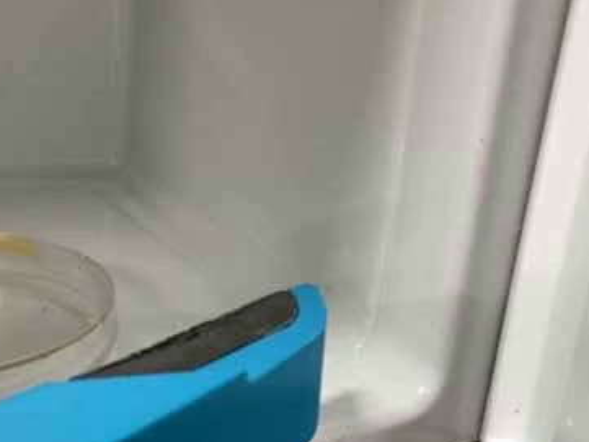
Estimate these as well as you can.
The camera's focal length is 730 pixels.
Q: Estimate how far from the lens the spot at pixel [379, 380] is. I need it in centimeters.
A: About 22.8 cm
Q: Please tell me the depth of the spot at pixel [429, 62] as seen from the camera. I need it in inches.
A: About 8.3 in
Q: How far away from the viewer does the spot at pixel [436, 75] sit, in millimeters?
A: About 209 mm
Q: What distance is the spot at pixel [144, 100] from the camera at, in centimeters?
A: About 39.6 cm
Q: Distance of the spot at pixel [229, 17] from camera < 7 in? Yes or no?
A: No
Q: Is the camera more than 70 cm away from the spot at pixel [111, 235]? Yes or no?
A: No
